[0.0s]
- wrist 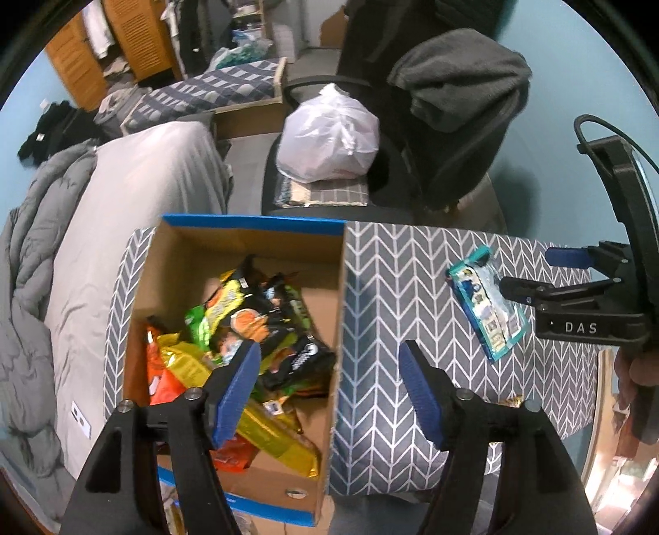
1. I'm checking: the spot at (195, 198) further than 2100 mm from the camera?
No
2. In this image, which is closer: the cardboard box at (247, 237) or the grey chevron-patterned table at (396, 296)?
cardboard box
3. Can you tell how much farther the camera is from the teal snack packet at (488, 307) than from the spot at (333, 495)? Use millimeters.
64
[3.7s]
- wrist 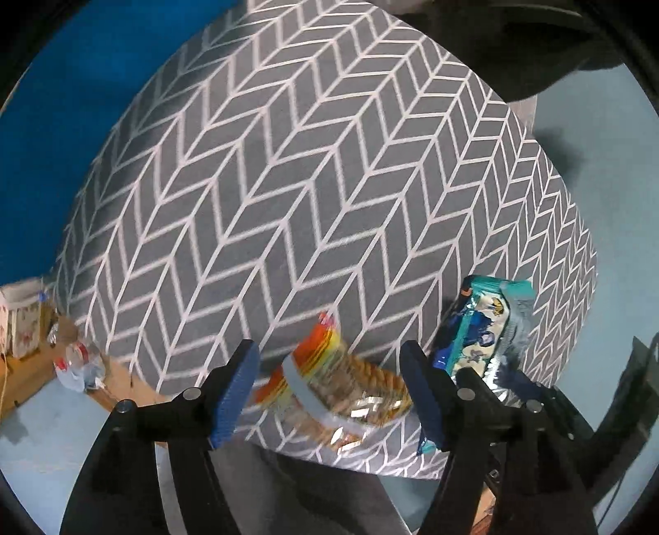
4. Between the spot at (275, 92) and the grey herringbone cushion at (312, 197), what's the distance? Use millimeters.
73
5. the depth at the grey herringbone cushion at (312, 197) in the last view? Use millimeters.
135
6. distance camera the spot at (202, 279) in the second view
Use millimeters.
132
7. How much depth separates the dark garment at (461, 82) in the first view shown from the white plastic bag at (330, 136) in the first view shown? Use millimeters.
210
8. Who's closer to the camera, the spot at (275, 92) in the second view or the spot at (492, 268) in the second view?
spot at (275, 92) in the second view
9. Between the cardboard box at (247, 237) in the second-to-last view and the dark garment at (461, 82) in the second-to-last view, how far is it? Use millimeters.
444
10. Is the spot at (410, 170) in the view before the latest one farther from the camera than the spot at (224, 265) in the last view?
Yes
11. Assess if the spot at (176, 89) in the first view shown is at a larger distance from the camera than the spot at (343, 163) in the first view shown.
Yes
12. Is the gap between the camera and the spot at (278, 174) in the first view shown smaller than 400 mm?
No
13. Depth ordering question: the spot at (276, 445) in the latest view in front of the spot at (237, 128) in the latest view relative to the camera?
No
